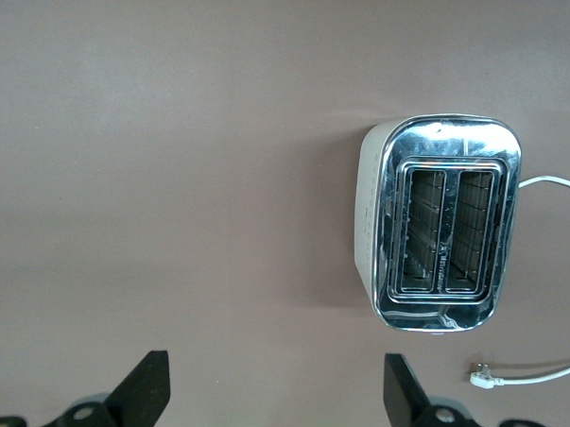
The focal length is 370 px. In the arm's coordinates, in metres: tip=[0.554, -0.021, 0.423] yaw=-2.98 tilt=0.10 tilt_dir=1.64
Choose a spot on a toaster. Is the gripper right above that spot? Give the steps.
Toaster: at (439, 222)
Where the gripper would land: (296, 207)
Offset right in the image ≈ 0.160 m
Offset up in the image ≈ 0.011 m (measured parallel to the ground, though from here the point appears below the landing spot)
Image right, in the arm's axes = (cos(yaw), sin(yaw)) = (cos(-2.98), sin(-2.98)) = (-0.987, -0.161)
Image up, in the arm's axes = (-sin(yaw), cos(yaw)) = (0.161, -0.987)
Move = offset right × image right + offset up × image up = 0.160 × (-0.987, -0.161) + 0.011 × (0.161, -0.987) = (-0.156, -0.037) m
New position = tip + move = (0.554, -0.021) + (-0.156, -0.037) = (0.398, -0.058) m
Distance to move = √((-0.156)² + (-0.037)²) = 0.160 m
Lined up (within 0.02 m)? 0.160 ≥ 0.02, so no
